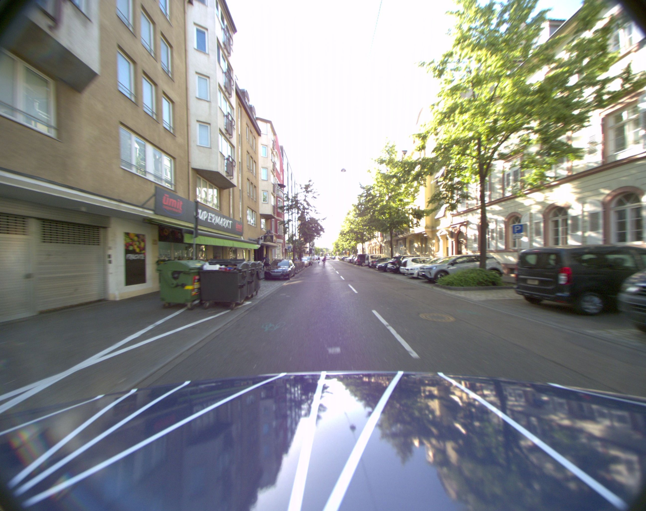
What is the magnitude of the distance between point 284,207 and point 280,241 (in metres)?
6.37

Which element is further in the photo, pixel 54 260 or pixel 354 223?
pixel 354 223

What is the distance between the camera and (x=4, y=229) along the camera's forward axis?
5478mm

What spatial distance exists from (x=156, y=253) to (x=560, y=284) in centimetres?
1411

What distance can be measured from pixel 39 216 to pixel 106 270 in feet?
8.17

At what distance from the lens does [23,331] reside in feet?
17.3

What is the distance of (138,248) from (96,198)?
7.43ft

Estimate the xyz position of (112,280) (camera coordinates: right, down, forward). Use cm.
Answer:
(-749, 79, 802)

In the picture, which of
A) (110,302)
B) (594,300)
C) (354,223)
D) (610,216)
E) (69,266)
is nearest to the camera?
(594,300)

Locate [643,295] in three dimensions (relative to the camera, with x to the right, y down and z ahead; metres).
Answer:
(5.43, 0.64, 3.86)

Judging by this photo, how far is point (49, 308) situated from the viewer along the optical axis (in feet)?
21.1

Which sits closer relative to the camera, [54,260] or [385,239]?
[54,260]

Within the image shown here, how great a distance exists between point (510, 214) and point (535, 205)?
1.80 m

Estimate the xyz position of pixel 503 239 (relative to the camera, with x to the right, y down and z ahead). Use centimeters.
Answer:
(1226, -126, 1552)

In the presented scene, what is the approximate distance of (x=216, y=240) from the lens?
10733mm

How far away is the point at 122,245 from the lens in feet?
27.3

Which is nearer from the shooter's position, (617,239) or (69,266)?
(69,266)

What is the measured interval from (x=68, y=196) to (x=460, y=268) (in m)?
15.3

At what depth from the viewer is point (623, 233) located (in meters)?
10.7

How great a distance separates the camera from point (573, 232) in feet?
36.7

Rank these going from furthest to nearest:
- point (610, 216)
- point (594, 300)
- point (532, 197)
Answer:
point (532, 197) > point (610, 216) > point (594, 300)

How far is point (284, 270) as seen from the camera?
15.9 meters

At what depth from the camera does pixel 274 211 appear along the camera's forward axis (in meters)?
28.4
